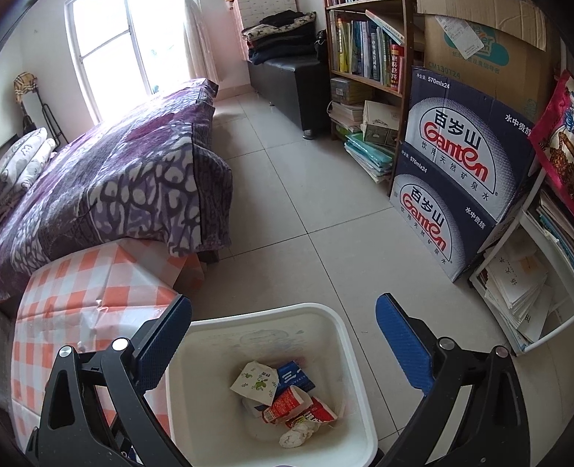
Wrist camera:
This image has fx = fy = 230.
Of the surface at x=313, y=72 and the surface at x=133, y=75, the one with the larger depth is the surface at x=133, y=75.
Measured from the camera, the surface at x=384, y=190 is 780 mm away.
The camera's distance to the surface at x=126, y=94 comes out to 1632 mm.
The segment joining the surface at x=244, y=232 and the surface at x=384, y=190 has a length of 523 mm.
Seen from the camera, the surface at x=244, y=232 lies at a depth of 712 mm.
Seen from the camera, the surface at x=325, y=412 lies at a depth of 312 mm.
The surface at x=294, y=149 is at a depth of 1039 mm.
